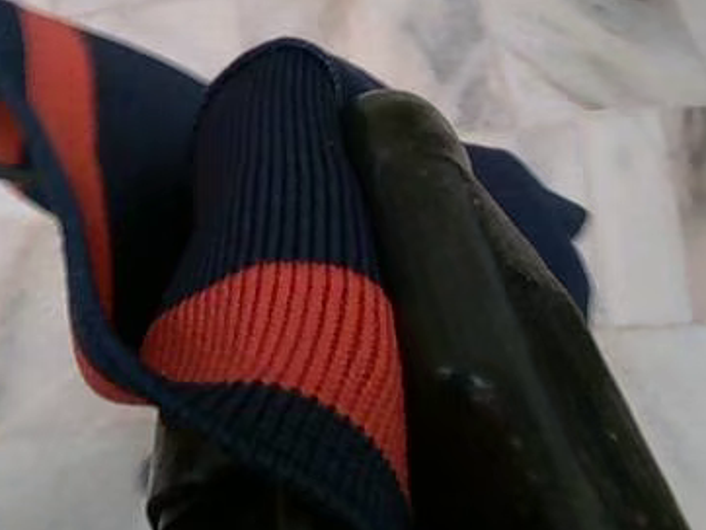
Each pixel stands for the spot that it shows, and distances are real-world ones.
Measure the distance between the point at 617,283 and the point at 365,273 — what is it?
3.264ft

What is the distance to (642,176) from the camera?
1.07 m

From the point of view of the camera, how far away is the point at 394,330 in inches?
2.57

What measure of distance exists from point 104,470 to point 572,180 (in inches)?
26.31

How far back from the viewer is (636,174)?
1.07m

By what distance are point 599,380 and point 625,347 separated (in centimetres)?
95.4

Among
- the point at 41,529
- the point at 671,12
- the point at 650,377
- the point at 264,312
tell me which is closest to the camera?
the point at 264,312

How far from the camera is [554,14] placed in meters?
1.14

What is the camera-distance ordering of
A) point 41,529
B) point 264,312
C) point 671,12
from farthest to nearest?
point 671,12 → point 41,529 → point 264,312

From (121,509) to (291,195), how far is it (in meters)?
0.83

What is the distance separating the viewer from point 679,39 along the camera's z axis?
1162 millimetres

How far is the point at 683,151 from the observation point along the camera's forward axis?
1.09 meters

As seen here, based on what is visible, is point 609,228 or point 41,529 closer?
point 41,529

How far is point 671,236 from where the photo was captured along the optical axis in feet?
3.42

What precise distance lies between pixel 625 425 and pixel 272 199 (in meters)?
0.04

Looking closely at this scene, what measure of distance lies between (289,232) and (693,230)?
3.536ft

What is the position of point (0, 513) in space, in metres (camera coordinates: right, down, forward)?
(-0.359, 0.254, 0.791)

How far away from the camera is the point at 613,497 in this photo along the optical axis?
77mm

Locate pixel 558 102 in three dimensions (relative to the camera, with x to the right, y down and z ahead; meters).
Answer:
(0.275, -0.220, 1.084)

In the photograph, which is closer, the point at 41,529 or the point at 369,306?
the point at 369,306

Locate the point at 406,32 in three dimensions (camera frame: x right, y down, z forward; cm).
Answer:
(7.4, -32.2, 108.1)

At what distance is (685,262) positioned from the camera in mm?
1035
